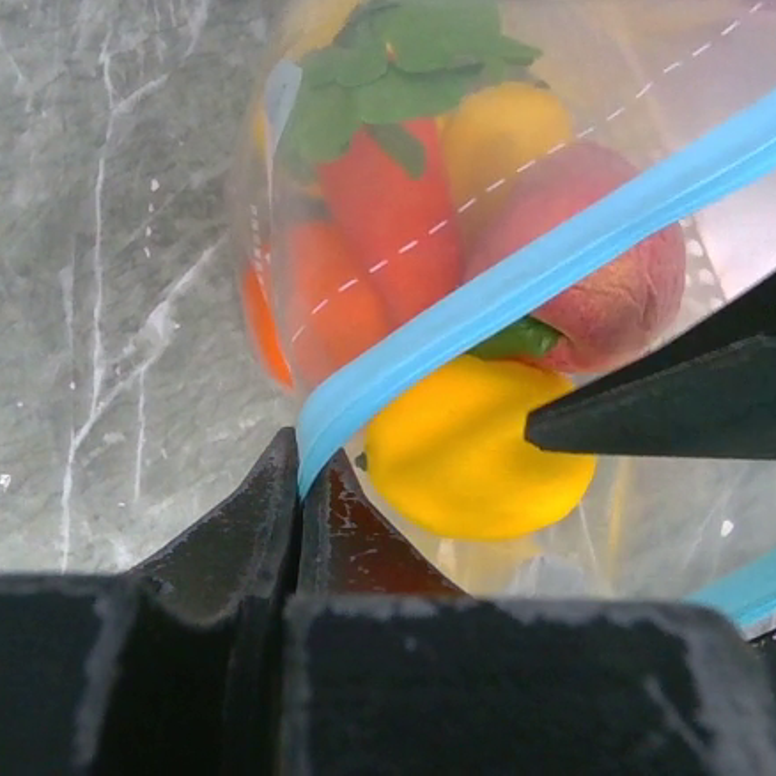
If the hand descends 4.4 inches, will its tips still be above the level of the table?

yes

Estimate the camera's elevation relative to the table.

~14.0 inches

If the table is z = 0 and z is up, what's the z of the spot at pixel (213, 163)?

~0.0 inches

